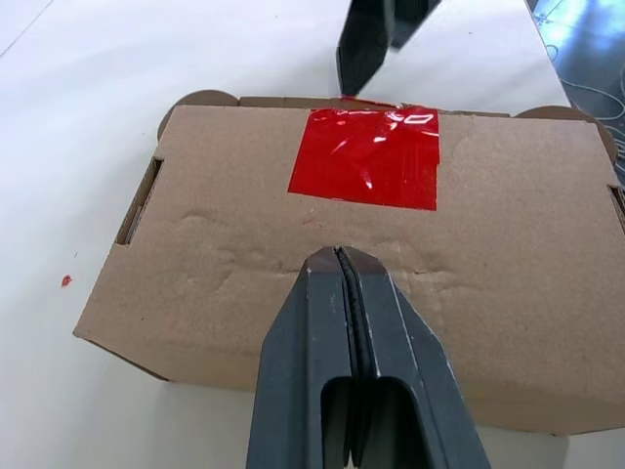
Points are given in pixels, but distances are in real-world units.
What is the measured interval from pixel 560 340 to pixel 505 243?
0.089 ft

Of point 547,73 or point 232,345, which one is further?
point 547,73

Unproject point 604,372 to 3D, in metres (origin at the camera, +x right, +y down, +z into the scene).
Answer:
(0.065, 0.030, 0.084)

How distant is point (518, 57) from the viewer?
0.848ft

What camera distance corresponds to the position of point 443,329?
9.3cm

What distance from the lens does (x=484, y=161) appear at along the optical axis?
118 mm

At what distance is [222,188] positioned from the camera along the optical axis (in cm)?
11.8

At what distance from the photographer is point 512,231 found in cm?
10.5

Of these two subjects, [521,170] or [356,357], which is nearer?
[356,357]

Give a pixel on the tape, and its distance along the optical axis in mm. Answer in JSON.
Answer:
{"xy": [371, 156], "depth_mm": 120}

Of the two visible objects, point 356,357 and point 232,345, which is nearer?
point 356,357

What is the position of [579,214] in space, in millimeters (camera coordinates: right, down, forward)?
(75, -6, 106)

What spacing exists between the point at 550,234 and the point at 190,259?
0.099 metres

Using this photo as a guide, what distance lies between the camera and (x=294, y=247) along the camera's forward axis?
0.349ft

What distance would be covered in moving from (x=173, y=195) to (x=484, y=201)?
93 mm

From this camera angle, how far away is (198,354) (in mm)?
98

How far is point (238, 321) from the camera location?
96 mm
